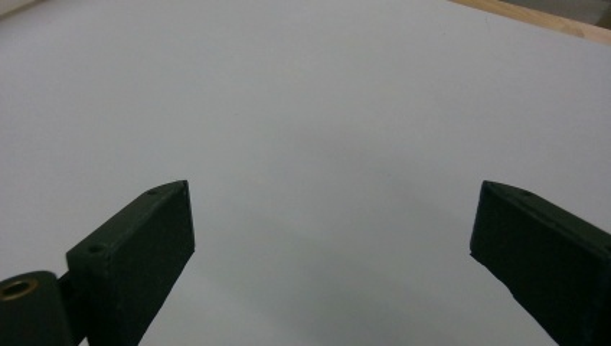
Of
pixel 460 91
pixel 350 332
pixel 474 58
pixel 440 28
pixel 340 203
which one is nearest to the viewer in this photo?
pixel 350 332

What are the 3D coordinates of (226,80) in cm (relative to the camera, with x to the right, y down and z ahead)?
(-5.8, -7.0, 23.4)

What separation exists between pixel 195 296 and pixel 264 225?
4.7 centimetres

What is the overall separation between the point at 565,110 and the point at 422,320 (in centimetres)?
20.9

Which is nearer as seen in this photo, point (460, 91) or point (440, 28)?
point (460, 91)

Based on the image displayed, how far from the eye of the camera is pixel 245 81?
23.4cm

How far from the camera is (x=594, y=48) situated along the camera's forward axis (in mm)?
293

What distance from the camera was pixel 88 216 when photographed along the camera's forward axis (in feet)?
0.530

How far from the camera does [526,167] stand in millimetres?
200

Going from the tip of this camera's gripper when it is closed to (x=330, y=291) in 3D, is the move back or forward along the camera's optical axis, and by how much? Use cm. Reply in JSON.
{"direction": "forward", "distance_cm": 3.4}

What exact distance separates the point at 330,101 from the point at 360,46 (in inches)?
3.09

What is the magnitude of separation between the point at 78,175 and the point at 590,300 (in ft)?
0.718

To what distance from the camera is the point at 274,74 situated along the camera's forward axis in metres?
0.241

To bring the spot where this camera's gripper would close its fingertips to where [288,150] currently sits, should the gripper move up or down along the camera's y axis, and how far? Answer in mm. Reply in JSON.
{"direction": "up", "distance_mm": 23}

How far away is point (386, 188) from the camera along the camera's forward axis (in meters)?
0.184

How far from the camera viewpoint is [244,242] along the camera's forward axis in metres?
0.158

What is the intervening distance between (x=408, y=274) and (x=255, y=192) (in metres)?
0.091

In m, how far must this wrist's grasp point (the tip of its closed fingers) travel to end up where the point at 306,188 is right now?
0.068

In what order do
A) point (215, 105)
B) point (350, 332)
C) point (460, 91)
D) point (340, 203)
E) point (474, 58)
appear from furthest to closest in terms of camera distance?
point (474, 58)
point (460, 91)
point (215, 105)
point (340, 203)
point (350, 332)

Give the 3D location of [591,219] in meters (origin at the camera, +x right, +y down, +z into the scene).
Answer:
(0.166, 0.027, 0.179)

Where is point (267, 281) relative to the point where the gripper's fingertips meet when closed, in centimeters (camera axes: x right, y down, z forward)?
(-2.6, 4.3, 3.5)

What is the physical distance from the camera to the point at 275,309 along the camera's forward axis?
0.140 m

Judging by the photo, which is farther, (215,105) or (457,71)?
(457,71)

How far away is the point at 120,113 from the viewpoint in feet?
0.679

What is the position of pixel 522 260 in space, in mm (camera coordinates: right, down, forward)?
(54, 21, 76)

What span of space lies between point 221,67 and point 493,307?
23.3cm

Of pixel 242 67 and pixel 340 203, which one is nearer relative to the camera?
pixel 340 203
